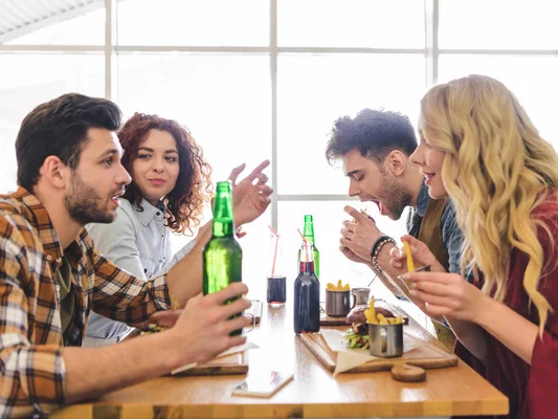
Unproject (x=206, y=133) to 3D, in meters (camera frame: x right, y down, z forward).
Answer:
(-0.45, -0.48, 3.93)

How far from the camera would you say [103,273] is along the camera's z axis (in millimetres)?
1692

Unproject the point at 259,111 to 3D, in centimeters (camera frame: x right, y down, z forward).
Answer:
(-13, -62, 394)

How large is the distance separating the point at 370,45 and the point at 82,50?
1.80m

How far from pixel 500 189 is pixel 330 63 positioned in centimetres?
268

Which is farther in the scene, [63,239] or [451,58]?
[451,58]

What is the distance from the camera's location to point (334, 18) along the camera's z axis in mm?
3980

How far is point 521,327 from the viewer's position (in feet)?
4.30

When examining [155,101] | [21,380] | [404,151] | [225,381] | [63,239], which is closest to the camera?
[21,380]

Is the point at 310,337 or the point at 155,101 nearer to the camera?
the point at 310,337

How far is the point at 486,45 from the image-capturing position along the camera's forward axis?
159 inches

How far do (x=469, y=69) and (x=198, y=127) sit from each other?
1783 millimetres

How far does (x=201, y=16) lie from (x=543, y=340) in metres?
3.23

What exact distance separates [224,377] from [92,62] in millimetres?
3093

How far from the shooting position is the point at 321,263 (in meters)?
4.07

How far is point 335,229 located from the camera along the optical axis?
4021 mm

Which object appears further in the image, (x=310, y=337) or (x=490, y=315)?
(x=310, y=337)

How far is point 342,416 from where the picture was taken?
3.51 ft

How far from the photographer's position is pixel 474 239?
57.4 inches

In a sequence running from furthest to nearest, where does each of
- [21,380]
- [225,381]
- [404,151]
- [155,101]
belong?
[155,101]
[404,151]
[225,381]
[21,380]

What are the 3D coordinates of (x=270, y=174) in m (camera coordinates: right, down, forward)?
(-0.05, -0.22, 3.88)

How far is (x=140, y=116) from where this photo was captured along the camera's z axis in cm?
265

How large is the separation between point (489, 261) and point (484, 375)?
0.38m
